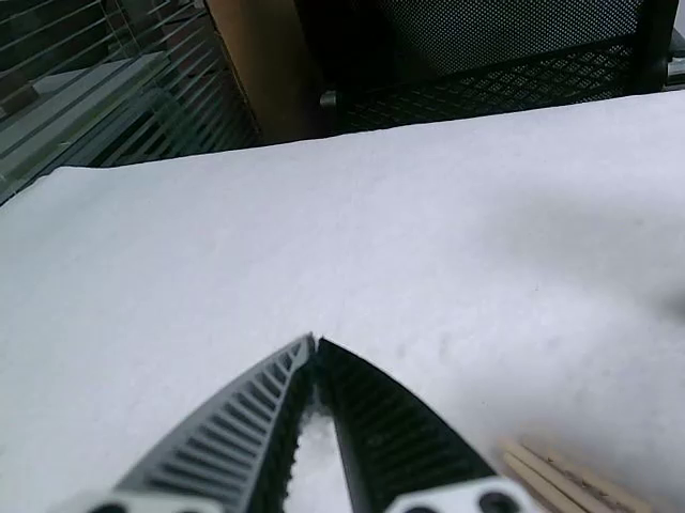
Q1. the depth at the point at (247, 468)? Give it in inches.
A1. About 3.4 inches

Q2. the depth at the point at (29, 293)? Give it in inches.
A2. About 15.9 inches

Q3. the depth at the point at (617, 128)? Give it in inches.
A3. About 15.0 inches

Q4. the depth at the point at (165, 176)? Give it in inches.
A4. About 20.4 inches

Q5. the depth at the point at (133, 259)? Give it in inches.
A5. About 16.0 inches

Q6. the depth at the point at (44, 410)? Give it in inches.
A6. About 11.7 inches

